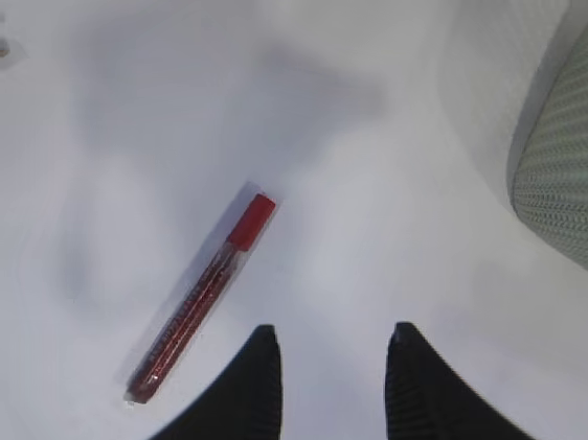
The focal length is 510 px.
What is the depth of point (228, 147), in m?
0.292
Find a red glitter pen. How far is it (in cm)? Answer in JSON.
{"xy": [194, 308], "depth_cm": 28.0}
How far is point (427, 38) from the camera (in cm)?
32.6
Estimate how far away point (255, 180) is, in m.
0.298
